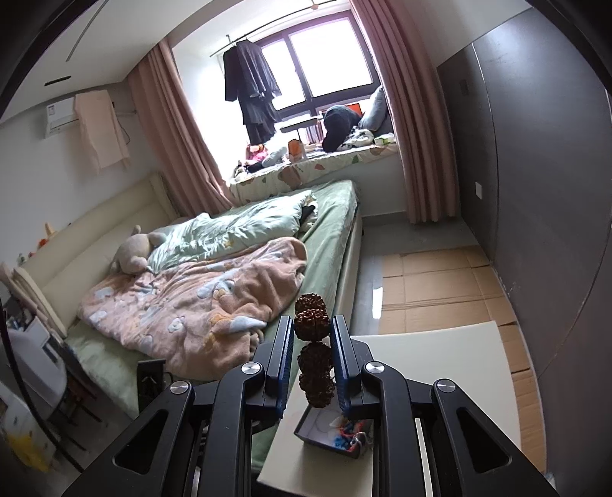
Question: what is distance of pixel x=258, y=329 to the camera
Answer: 0.58 metres

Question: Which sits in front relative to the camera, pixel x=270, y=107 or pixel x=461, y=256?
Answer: Pixel x=461, y=256

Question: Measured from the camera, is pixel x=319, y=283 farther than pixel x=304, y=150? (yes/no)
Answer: No

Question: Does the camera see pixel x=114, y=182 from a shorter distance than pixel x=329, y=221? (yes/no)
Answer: No

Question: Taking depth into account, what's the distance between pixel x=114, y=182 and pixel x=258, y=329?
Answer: 2.31 metres

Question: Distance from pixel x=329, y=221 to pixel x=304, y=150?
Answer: 1.03 metres

